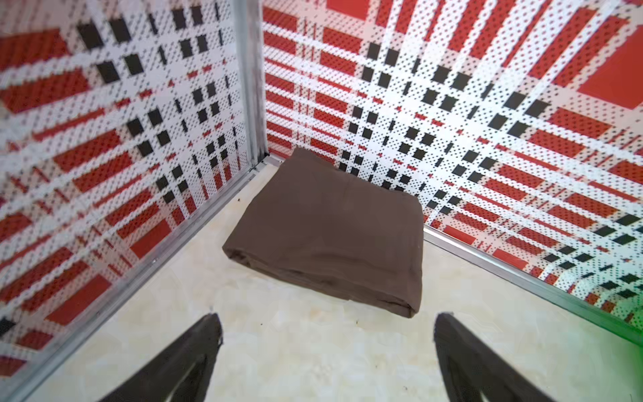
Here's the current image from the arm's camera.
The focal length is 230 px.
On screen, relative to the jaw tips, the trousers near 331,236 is higher.
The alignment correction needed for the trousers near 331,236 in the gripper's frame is 0.011 m right and 0.149 m down.
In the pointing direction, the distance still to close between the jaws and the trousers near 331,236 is 0.267 m.
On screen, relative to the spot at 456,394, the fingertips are higher.
